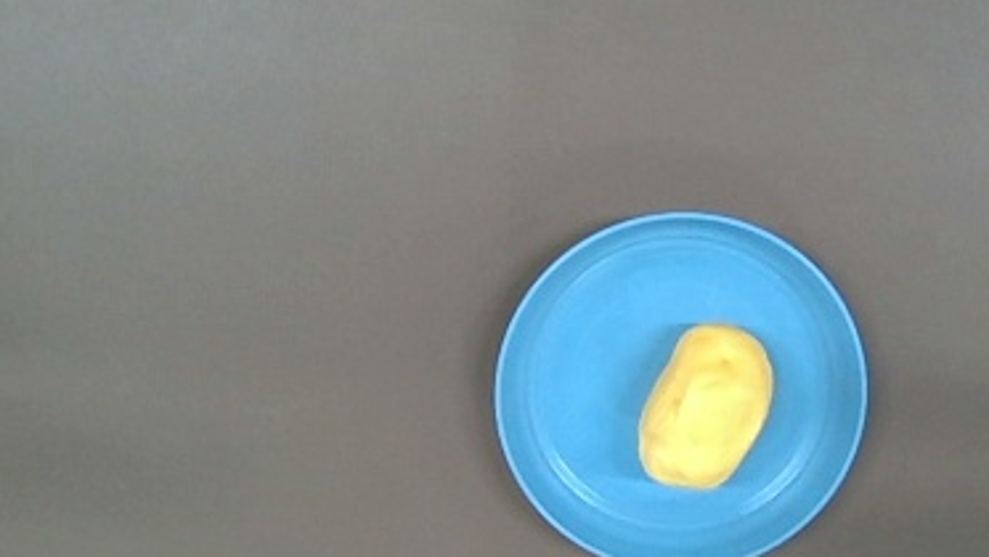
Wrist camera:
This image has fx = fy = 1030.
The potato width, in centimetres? 5.8 cm
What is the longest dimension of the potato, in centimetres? 8.8 cm
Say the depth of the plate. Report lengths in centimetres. 56.7 cm
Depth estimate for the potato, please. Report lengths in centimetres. 52.1 cm
